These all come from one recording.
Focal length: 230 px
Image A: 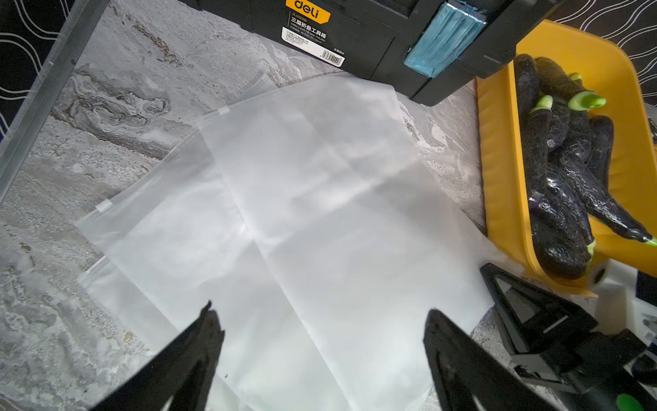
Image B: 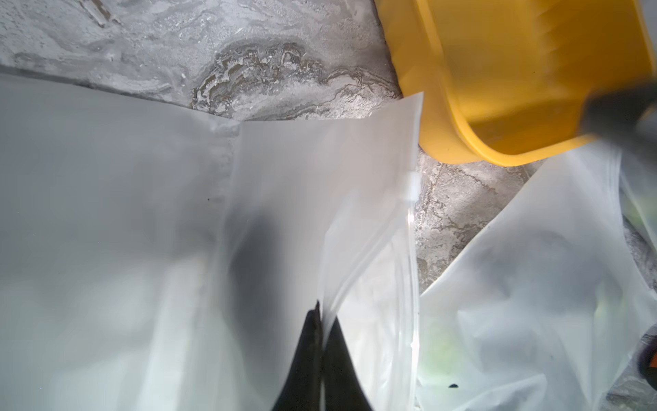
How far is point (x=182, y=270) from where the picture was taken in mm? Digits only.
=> 174
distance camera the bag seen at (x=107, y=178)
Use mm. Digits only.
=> 168
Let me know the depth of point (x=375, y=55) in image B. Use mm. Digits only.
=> 230
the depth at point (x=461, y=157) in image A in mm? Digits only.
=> 346
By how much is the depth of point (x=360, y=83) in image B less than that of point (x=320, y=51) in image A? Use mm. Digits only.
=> 75
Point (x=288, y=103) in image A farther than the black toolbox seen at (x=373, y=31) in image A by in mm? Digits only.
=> 52
